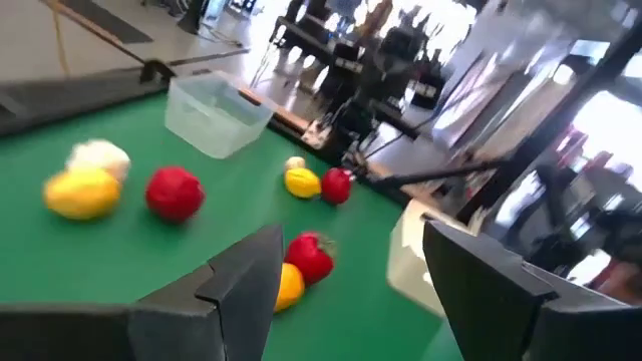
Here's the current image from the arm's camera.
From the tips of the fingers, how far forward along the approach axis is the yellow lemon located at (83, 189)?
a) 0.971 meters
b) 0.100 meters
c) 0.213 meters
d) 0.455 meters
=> c)
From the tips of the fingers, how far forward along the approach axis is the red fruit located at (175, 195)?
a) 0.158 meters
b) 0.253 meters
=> b)
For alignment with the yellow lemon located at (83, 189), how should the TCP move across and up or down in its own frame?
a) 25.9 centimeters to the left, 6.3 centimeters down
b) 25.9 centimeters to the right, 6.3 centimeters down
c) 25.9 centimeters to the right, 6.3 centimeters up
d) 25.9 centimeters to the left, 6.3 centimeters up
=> a)
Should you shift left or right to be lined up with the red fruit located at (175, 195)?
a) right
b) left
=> b)
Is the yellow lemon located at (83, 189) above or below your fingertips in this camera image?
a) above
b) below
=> a)
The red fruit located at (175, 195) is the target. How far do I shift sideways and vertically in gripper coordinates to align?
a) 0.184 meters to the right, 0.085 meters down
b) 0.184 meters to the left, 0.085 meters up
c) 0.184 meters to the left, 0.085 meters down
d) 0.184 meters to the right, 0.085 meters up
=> c)
